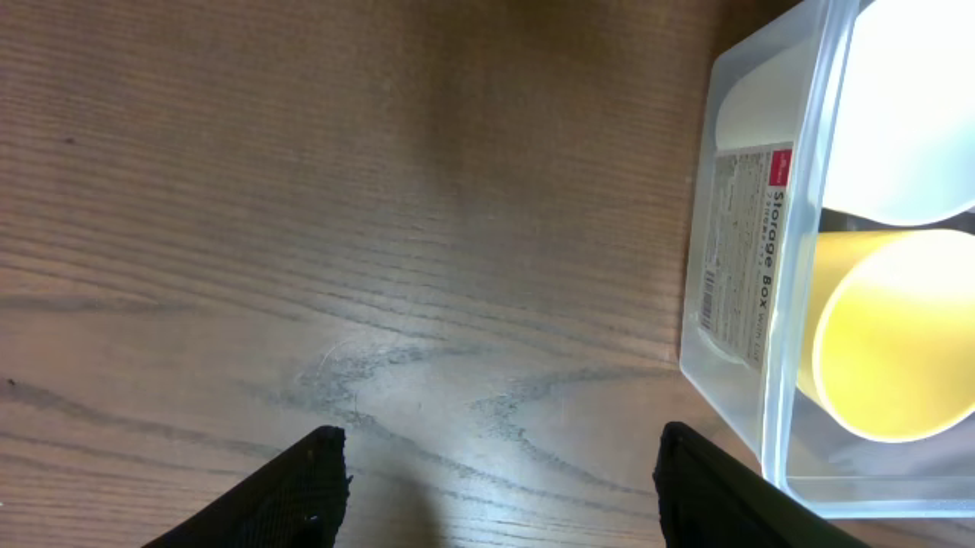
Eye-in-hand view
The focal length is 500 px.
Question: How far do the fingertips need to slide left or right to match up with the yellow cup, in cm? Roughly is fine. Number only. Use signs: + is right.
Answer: 16

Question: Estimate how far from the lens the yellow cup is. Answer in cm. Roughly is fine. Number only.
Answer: 20

